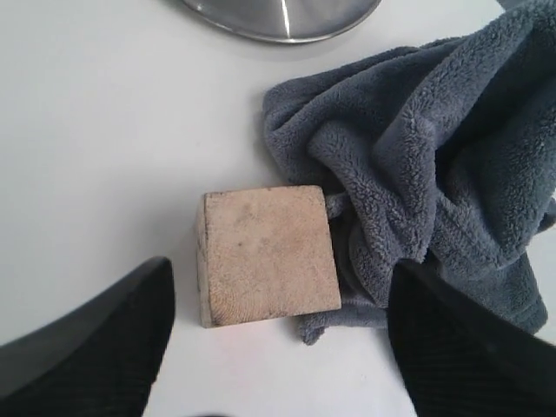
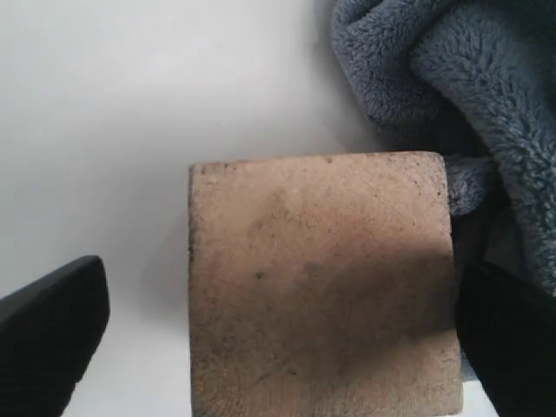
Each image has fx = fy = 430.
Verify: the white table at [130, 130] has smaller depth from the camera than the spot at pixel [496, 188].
No.

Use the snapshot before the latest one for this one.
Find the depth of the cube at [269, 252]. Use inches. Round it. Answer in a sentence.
That's 10 inches.

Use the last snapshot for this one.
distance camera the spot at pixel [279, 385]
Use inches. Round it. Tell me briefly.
Maybe 5 inches.

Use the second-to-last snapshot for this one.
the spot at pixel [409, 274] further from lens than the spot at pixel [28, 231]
No.

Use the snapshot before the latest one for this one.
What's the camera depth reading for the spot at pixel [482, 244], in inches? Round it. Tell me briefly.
About 11 inches.

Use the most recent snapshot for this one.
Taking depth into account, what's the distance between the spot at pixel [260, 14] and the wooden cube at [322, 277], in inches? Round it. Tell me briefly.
Roughly 6 inches.

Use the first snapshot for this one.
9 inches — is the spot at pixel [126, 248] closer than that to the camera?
No.

